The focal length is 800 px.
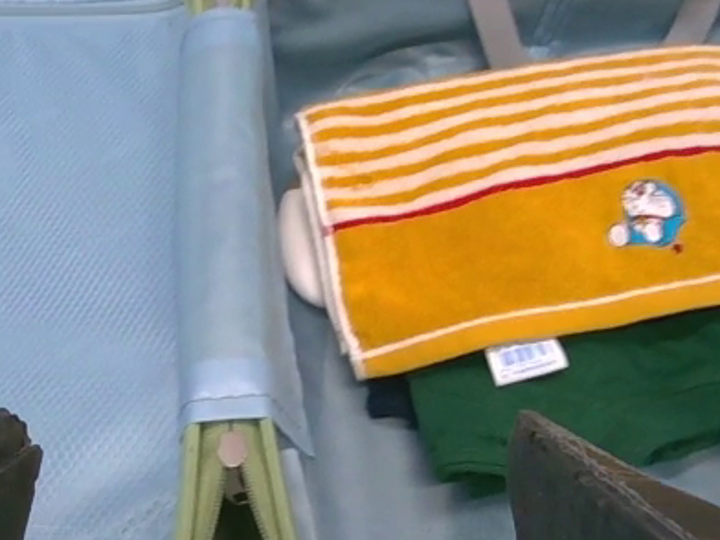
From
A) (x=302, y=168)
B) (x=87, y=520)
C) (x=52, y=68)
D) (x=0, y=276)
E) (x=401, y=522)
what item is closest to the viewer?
(x=87, y=520)

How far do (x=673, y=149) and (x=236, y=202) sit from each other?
25.4 centimetres

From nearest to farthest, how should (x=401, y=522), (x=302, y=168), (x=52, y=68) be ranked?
(x=401, y=522) < (x=52, y=68) < (x=302, y=168)

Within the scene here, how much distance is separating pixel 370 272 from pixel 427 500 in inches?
4.73

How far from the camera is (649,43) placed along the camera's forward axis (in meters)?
0.576

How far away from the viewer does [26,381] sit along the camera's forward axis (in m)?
0.315

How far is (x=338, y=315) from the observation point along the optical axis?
413 millimetres

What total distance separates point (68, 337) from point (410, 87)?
260mm

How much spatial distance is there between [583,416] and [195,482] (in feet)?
0.635

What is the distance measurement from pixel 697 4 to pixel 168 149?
371 millimetres

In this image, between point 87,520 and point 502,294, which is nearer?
point 87,520

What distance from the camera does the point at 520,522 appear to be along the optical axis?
0.138 metres

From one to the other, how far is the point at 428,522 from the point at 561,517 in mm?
286

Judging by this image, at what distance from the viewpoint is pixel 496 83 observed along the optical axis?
0.488 metres

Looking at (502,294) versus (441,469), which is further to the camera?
(502,294)

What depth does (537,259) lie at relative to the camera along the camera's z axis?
1.366ft

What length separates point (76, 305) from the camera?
0.340 m

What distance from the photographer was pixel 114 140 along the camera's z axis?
0.399 m

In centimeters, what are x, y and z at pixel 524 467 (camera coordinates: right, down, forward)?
(2.8, 3.4, 13.7)

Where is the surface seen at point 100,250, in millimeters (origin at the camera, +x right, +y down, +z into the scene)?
(-119, -9, 356)

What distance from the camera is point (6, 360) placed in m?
0.322

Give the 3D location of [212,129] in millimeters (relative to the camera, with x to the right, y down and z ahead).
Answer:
(-71, -66, 379)

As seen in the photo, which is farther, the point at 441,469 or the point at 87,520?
the point at 441,469
